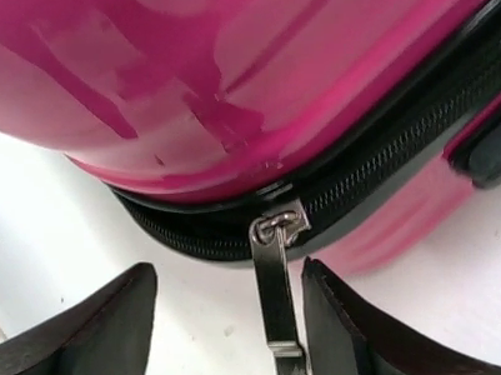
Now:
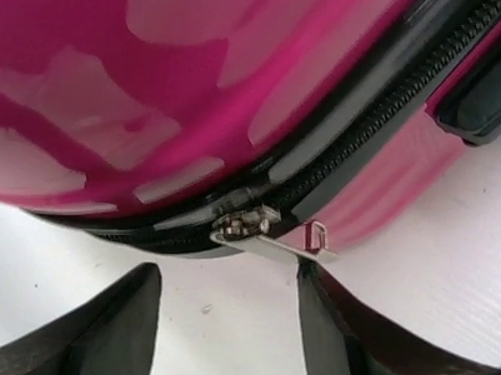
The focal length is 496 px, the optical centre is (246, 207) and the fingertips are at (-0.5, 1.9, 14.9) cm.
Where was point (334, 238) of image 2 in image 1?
[352, 267]
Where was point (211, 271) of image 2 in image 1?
[235, 294]
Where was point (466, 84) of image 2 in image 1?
[477, 135]
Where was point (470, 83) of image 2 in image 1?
[481, 134]
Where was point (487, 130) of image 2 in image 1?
[495, 175]
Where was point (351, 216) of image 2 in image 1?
[369, 244]
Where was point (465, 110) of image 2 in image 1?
[476, 157]
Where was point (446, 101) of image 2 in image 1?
[460, 149]
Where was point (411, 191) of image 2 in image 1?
[422, 228]
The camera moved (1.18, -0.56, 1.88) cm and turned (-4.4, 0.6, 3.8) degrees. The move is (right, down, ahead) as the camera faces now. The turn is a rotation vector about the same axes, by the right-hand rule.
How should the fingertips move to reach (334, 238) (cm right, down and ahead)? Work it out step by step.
Match in image 1: (352, 267)
Lens distortion: small
Corrected for the turn = (352, 267) rotated by (4.4, -0.6, -3.8) degrees = (348, 222)
Shift in y = 222 − 238 = -16 px
Pixels from centre = 222 − 207 = 15 px
Depth = (focal length × move down − pixels from centre × move ahead) ÷ shift = (496 × (-0.56) − 15 × 1.88) ÷ (-16) = (-277.76 − 28.2) ÷ (-16) = -305.96 ÷ (-16) = 19.1 cm
Right of the camera = (x − centre x) × depth ÷ focal length = (334 − 246) × 19.1 ÷ 496 = 3.4 cm
Down from the camera = (y − centre y) × depth ÷ focal length = (238 − 207) × 19.1 ÷ 496 = 1.2 cm
Offset = (right, down, depth) − fingertips = (3.4, 1.2, 19.1) − (-0.5, 1.9, 14.9) = (3.9, -0.7, 4.2) cm
Between the fingers? no
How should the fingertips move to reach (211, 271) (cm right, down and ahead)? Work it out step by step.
Match in image 1: (235, 294)
Lens distortion: small
Corrected for the turn = (235, 294) rotated by (4.4, -0.6, -3.8) degrees = (234, 256)
Shift in x = 234 − 211 = 23 px
Pixels from centre = 234 − 246 = -12 px
Depth = (focal length × move right − pixels from centre × move ahead) ÷ shift = (496 × 1.18 − (-12) × 1.88) ÷ 23 = (585.28 − (-22.56)) ÷ 23 = 607.84 ÷ 23 = 26.4 cm
Right of the camera = (x − centre x) × depth ÷ focal length = (211 − 246) × 26.4 ÷ 496 = -1.9 cm
Down from the camera = (y − centre y) × depth ÷ focal length = (271 − 207) × 26.4 ÷ 496 = 3.4 cm
Offset = (right, down, depth) − fingertips = (-1.9, 3.4, 26.4) − (-0.5, 1.9, 14.9) = (-1.4, 1.5, 11.5) cm
Between the fingers? no
